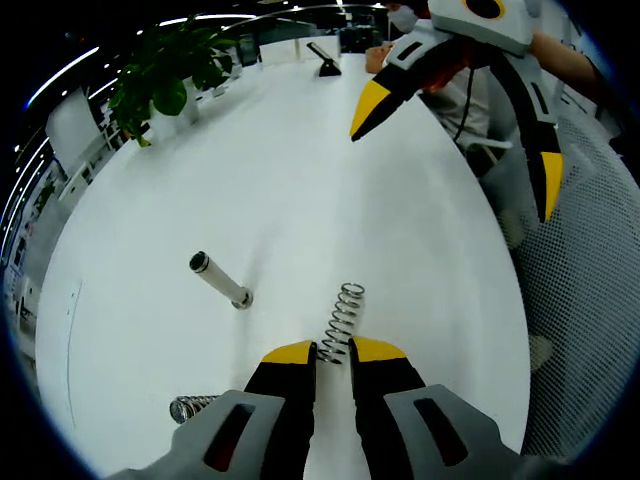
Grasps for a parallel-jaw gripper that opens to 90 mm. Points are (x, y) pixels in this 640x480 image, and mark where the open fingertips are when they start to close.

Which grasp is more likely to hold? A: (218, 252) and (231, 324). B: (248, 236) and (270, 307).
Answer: A

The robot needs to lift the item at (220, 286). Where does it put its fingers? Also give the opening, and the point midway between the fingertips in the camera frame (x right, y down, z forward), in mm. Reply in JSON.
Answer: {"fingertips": [[204, 298], [244, 269]], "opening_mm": 33, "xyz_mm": [-66, 26, 120]}

